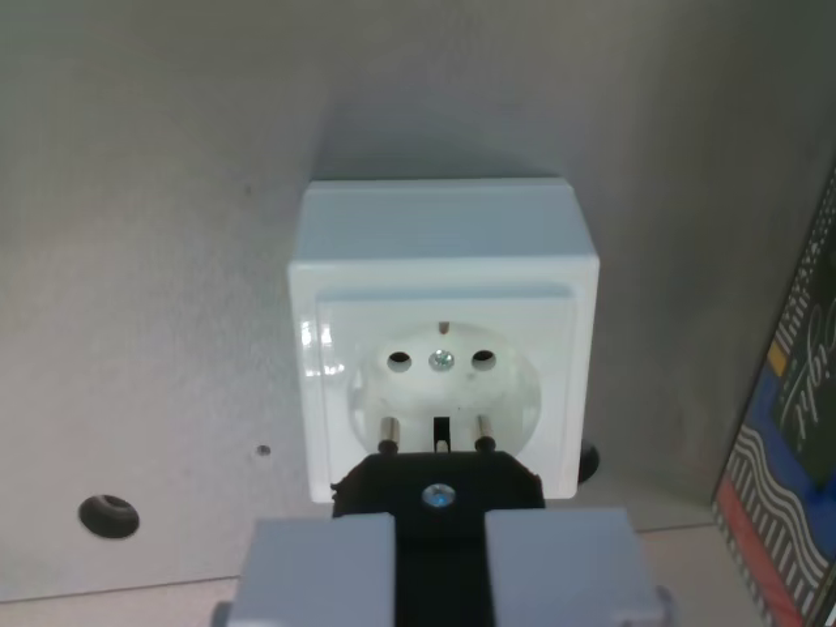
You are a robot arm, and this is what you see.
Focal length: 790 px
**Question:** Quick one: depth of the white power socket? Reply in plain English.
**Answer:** From where the picture was taken, the white power socket is about 15.2 centimeters away.

